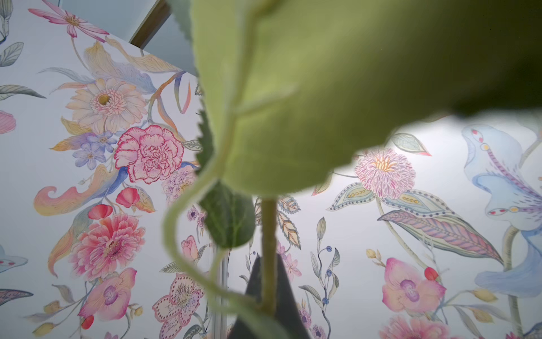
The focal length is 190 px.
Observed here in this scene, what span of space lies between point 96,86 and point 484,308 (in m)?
0.822

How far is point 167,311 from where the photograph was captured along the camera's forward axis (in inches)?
19.86

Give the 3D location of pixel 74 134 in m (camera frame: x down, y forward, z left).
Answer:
(-0.055, 0.406, 0.409)

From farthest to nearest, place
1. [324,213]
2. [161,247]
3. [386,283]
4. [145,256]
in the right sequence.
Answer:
[161,247] > [145,256] > [324,213] > [386,283]

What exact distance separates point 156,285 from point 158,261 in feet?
0.181

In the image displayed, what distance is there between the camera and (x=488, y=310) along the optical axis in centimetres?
27.7

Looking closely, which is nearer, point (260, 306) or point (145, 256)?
point (260, 306)

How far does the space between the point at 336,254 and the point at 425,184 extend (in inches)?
8.48

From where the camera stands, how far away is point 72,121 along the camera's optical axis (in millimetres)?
406

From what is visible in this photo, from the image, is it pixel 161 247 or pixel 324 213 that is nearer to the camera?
pixel 324 213

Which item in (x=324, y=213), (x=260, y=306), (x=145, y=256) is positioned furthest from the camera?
(x=145, y=256)

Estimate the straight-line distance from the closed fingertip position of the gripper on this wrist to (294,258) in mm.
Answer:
429

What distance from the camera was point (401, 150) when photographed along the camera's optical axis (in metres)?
0.367

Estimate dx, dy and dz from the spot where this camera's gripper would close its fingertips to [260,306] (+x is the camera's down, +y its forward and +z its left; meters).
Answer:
(-0.005, -0.030, 0.002)

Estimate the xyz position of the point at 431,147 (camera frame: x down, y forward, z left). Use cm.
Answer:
(-2.4, 34.0, -30.0)

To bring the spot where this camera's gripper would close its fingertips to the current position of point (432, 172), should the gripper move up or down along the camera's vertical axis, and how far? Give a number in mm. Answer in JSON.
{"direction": "up", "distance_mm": 34}

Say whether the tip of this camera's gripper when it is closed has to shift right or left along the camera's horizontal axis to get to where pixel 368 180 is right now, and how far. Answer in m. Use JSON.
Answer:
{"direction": "right", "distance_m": 0.217}

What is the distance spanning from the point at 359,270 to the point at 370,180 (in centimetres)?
17.3

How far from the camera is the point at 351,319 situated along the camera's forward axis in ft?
1.261

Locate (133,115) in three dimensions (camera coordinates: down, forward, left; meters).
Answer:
(-0.115, 0.495, 0.343)

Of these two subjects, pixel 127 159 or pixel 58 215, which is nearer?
pixel 58 215

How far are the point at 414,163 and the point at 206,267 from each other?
23.99 inches

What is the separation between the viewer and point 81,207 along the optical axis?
0.402 m

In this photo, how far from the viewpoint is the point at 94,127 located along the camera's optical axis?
0.432 meters

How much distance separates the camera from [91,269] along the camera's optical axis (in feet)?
1.315

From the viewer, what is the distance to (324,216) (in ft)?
1.462

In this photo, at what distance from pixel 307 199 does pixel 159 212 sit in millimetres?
400
